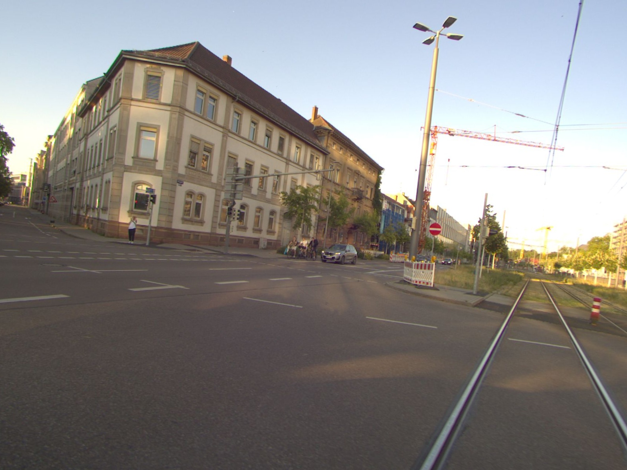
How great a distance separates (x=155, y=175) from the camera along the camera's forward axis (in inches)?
1064

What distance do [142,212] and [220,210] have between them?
662cm

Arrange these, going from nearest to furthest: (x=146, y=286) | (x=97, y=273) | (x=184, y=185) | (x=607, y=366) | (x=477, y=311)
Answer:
1. (x=607, y=366)
2. (x=146, y=286)
3. (x=97, y=273)
4. (x=477, y=311)
5. (x=184, y=185)

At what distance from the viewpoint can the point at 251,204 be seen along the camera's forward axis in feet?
118

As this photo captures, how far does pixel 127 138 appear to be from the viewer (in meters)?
27.0

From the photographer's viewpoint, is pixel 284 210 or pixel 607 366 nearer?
pixel 607 366

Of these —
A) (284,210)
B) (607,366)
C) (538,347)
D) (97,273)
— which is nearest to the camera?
(607,366)

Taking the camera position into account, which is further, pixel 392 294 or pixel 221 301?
pixel 392 294

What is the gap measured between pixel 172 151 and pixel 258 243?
13.1 m

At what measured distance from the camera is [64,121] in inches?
2502

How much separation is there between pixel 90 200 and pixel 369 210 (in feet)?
137

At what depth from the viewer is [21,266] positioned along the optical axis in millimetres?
10255

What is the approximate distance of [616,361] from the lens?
280 inches

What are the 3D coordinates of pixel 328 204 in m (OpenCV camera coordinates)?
(1.75, -3.33, 44.59)

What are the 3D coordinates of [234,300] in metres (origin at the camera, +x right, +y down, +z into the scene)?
(-1.79, 1.42, 8.66)

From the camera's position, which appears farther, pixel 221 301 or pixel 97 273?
pixel 97 273

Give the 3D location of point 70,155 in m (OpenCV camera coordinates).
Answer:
(-31.31, -9.84, 50.29)

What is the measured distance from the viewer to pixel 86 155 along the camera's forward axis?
4095 centimetres

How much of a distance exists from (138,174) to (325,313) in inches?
910

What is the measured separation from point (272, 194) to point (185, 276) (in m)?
27.1

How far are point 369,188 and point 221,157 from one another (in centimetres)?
3685

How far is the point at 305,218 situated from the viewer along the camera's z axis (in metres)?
37.2

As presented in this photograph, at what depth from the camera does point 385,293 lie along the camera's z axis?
1358cm
